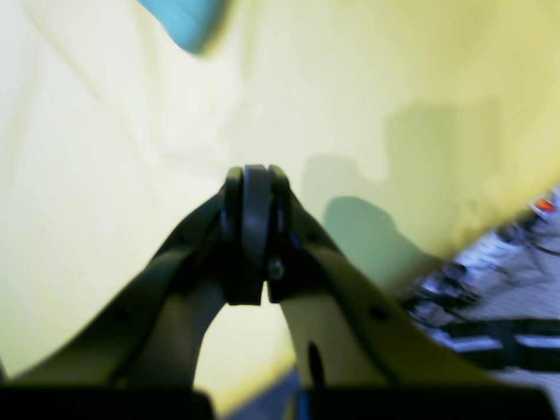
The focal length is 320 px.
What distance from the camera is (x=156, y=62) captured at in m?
0.227

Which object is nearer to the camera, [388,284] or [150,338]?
[150,338]

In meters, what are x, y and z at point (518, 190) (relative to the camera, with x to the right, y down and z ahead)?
(0.105, -0.009, 0.150)

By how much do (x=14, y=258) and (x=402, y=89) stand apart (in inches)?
19.71

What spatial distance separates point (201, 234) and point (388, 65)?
134 mm

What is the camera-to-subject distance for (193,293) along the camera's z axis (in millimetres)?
82

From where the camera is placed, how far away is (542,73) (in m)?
0.141

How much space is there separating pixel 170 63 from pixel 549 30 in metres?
0.208

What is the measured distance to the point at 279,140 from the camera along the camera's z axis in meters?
0.197

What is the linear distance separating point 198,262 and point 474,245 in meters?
0.139

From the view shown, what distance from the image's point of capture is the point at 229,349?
0.239m

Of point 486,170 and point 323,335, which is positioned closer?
point 323,335

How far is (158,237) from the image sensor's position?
0.838ft

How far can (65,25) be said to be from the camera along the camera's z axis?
0.859ft

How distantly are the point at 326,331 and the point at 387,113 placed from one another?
0.422 feet

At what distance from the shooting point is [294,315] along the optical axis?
3.82 inches

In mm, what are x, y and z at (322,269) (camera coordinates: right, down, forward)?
(10, 14, 77)

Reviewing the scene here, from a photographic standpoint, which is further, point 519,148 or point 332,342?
point 519,148

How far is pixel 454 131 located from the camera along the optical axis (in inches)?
6.18

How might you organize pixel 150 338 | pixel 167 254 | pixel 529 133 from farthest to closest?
pixel 529 133
pixel 167 254
pixel 150 338

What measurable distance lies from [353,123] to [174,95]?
0.131m

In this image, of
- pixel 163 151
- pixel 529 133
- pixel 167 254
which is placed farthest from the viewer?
pixel 163 151

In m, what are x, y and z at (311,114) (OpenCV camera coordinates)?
(0.017, -0.055, 0.185)
